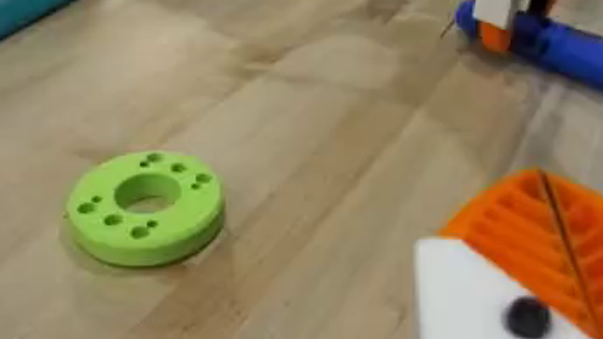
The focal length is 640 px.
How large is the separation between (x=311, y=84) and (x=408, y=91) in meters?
0.08

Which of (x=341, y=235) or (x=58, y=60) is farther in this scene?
(x=58, y=60)

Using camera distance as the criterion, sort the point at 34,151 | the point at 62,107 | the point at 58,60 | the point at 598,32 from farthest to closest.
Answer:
the point at 598,32 > the point at 58,60 > the point at 62,107 > the point at 34,151

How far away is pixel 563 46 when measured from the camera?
0.56m

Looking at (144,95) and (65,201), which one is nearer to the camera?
(65,201)

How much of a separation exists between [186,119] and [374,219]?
172mm

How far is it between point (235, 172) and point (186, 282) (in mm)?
103

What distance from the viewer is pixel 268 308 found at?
35.8cm

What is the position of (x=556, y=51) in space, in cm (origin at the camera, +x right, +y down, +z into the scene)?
(23.7, -11.0, 56.8)

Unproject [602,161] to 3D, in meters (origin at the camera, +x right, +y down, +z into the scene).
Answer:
(0.239, -0.006, 0.481)

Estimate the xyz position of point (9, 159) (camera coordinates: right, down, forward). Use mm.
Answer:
(-191, -6, 453)

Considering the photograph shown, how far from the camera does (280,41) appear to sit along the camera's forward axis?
0.61m

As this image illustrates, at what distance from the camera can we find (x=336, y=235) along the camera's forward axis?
0.41 m

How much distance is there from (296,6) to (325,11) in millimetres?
31

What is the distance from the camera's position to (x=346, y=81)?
1.828 feet

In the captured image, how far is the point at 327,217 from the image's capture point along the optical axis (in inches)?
16.45

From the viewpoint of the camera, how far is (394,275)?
0.38m

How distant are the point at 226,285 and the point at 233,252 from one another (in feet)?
0.09

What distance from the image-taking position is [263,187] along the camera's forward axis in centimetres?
43.9

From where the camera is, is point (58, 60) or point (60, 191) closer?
point (60, 191)

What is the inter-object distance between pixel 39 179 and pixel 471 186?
0.29 metres

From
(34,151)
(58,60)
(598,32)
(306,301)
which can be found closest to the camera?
(306,301)

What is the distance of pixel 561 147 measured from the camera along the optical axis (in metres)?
0.49
